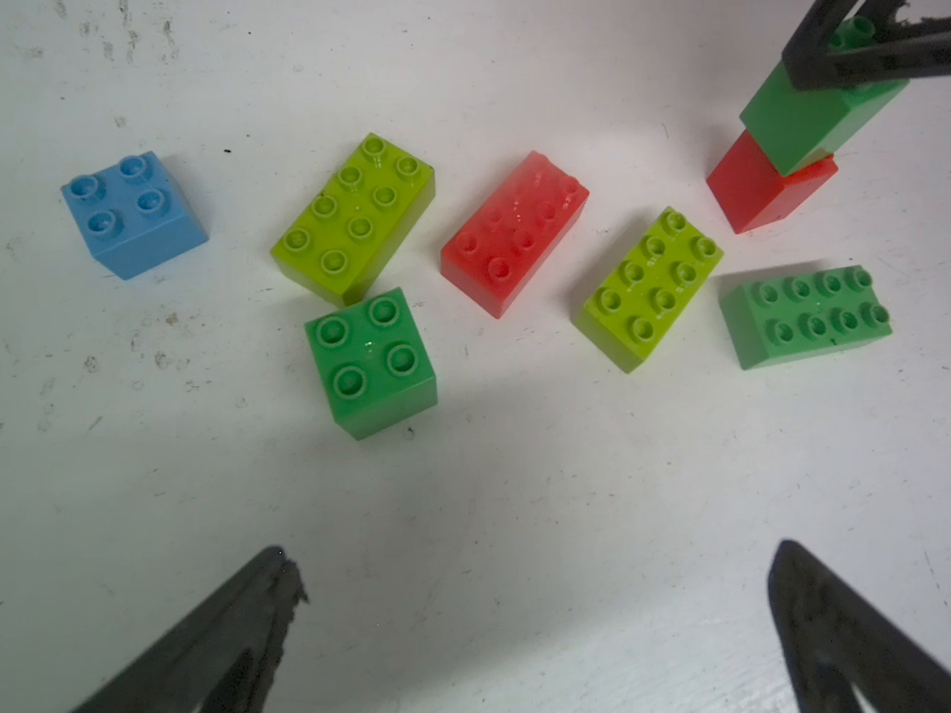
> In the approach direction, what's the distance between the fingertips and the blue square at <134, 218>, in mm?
103 millimetres
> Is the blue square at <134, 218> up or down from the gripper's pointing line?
up
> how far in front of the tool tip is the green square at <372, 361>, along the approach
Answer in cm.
6.2 centimetres
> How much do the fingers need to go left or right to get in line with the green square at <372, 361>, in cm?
left 5.0 centimetres
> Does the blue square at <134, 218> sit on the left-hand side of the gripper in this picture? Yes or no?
yes
